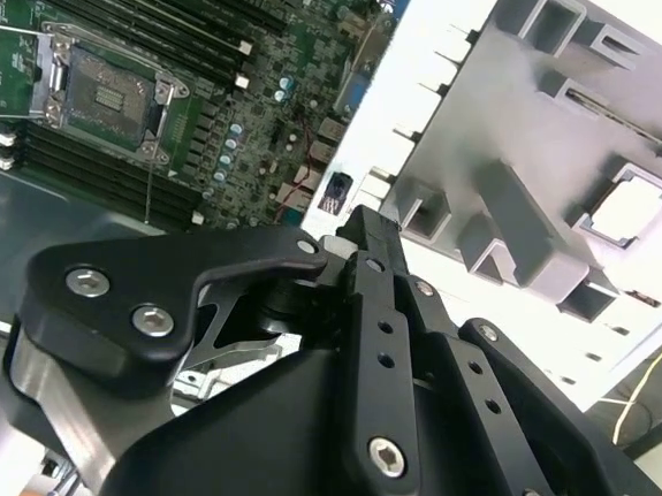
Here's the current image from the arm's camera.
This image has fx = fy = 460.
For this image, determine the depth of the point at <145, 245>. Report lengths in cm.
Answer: Roughly 8.6 cm.
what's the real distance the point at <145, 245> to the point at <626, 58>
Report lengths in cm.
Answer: Roughly 33.9 cm.
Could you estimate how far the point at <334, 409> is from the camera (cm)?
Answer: Roughly 7.3 cm.
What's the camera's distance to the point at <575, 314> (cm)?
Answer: Roughly 38.2 cm.
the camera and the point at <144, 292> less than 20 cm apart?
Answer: Yes.
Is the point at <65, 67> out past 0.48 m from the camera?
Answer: No.
